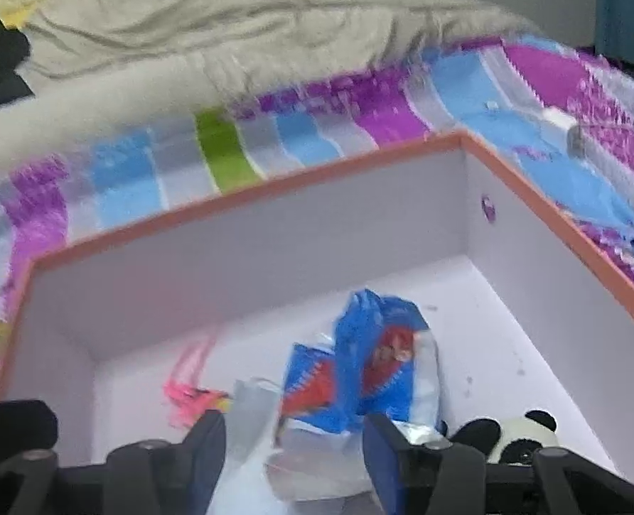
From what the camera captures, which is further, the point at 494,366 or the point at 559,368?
the point at 494,366

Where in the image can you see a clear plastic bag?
[310,476]

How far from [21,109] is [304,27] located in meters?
0.458

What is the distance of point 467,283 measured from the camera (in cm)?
41.4

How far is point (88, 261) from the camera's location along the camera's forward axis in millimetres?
358

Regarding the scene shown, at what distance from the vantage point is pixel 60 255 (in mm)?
348

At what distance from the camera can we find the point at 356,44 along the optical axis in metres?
0.742

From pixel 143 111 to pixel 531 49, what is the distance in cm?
53.4

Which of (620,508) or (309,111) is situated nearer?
(620,508)

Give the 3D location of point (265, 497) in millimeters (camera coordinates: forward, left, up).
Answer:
(300, 31, -147)

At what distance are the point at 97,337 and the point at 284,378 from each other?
0.163 meters

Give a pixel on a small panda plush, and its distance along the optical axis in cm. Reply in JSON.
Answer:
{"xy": [519, 430], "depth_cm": 24.5}

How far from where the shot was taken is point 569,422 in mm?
299

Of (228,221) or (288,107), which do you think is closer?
(228,221)

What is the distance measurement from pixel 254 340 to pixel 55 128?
0.448 metres

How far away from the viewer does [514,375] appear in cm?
33.9

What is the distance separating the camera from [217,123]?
2.111 feet

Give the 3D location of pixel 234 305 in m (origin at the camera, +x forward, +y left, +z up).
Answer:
(0.414, 0.065, -0.037)

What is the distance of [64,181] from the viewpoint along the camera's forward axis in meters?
0.605
